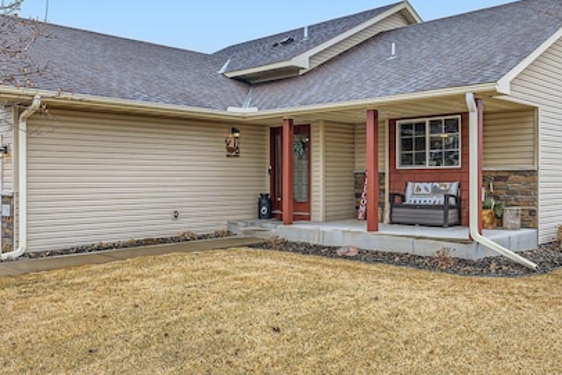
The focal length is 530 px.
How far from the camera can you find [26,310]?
5.82 m

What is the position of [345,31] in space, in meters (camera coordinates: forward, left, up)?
(13.41, -1.67, 4.05)

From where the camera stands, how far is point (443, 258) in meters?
8.26

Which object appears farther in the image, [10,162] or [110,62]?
[110,62]

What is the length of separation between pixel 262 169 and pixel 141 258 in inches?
186

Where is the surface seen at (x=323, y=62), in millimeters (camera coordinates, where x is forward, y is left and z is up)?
(13115, -1066, 3151)

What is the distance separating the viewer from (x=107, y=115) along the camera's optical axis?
33.5ft

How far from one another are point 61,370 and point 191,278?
10.3 ft

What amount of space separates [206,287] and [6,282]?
2824 mm

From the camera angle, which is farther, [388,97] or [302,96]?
[302,96]

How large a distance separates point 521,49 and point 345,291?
18.1ft

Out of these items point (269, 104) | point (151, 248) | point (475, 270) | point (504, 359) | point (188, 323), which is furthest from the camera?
point (269, 104)

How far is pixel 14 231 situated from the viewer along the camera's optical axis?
9226mm

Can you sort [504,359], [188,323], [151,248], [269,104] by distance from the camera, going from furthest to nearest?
[269,104] > [151,248] > [188,323] > [504,359]

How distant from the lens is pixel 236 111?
38.0 feet

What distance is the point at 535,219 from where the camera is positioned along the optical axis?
9645 millimetres

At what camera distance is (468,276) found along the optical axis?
7592 mm

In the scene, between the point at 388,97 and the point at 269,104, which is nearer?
the point at 388,97

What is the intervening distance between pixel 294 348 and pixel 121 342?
1549mm

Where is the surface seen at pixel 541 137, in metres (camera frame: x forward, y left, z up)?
(9.72, -4.85, 0.93)

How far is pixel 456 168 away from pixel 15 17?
29.3 feet

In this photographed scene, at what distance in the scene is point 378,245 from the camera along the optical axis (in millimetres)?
9598

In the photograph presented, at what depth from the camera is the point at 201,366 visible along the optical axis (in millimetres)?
4225
